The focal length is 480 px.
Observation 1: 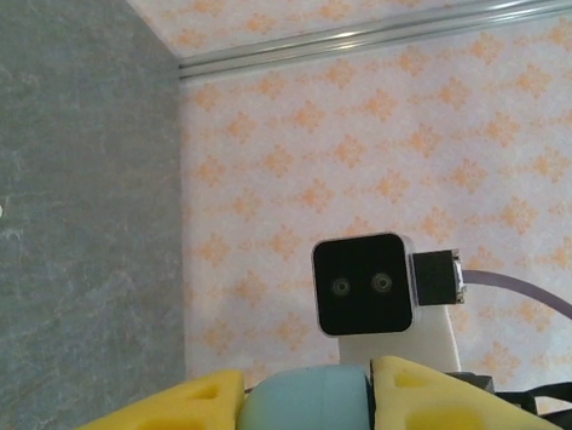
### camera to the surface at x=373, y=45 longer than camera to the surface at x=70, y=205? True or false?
True

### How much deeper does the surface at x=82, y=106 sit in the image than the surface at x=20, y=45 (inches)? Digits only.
3.4

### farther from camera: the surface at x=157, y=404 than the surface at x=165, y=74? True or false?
False

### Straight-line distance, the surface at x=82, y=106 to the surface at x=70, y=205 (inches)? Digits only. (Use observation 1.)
4.7

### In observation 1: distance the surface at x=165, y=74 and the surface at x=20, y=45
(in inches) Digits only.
13.0

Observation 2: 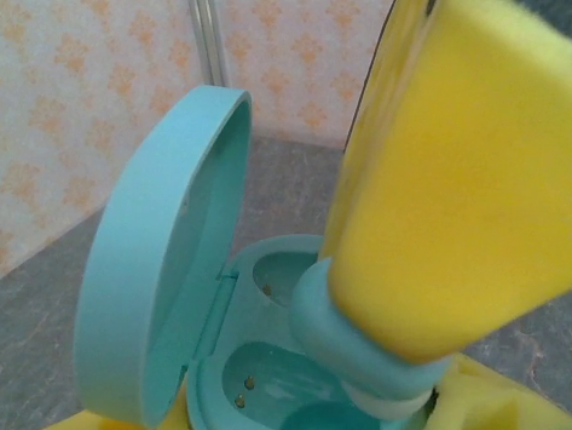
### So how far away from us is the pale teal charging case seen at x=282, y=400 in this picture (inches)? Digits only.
2.9

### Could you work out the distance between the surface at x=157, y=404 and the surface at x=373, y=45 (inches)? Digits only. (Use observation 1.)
32.3

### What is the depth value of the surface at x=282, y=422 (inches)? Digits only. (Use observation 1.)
2.9

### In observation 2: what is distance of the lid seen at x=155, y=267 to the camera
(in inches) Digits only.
2.1

